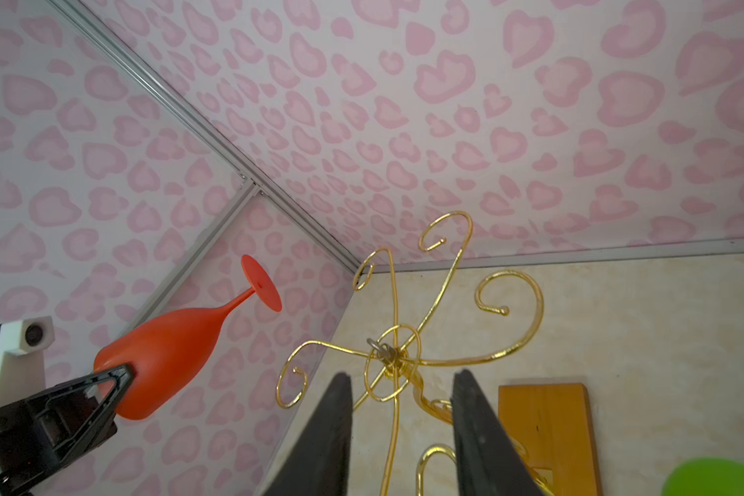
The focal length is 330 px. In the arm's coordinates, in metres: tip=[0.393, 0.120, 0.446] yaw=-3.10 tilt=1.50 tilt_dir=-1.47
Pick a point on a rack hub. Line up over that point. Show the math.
Rack hub: at (389, 354)
Going straight down, the gripper lands: below the image
Error right in the image: about -0.088 m
Error up in the image: about 0.104 m
Image right, in the arm's axes = (cos(yaw), sin(yaw)) = (cos(-3.10), sin(-3.10)) = (-0.999, -0.042)
Image up, in the arm's axes = (-sin(yaw), cos(yaw)) = (0.042, -0.999)
Move = error right * image right + error up * image up = -0.088 * (-0.999, -0.042) + 0.104 * (0.042, -0.999) = (0.092, -0.100) m
Target = tip + move = (0.393, 0.120) + (0.092, -0.100) = (0.485, 0.020) m
Distance to move = sqrt(0.092^2 + (-0.100)^2) = 0.136 m
Lined up before moving (within 0.02 m)? 0.136 >= 0.02, so no
